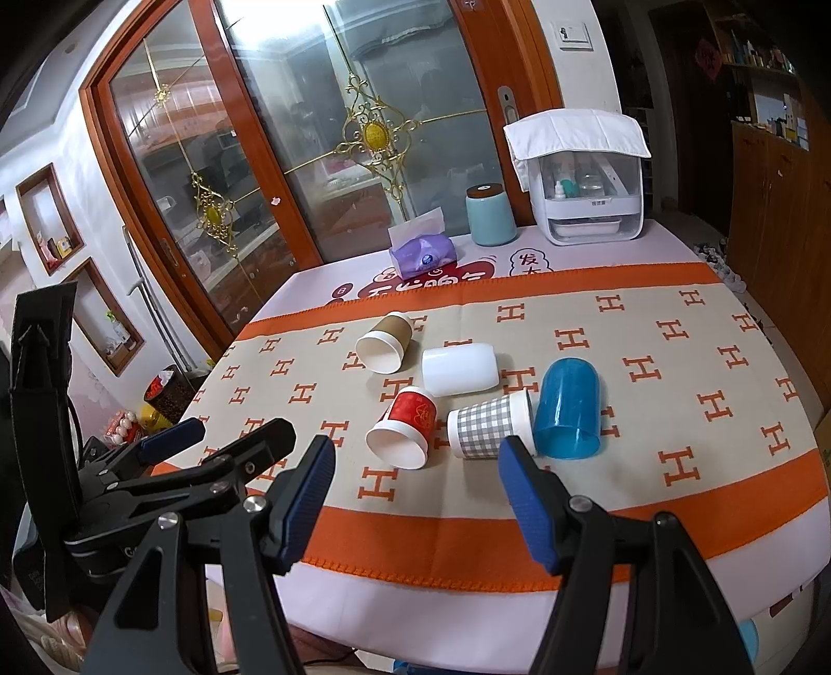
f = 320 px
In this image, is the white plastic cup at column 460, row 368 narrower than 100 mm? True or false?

true

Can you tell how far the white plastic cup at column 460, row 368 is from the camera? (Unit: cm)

Approximately 38.5 cm.

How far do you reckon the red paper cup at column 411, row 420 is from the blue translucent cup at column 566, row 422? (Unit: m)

It's about 0.160 m.

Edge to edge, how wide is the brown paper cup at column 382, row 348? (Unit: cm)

6.5 cm or so.

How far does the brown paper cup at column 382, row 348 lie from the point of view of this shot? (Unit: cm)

Depth: 46.9 cm.

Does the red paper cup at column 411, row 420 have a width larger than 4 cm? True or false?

true

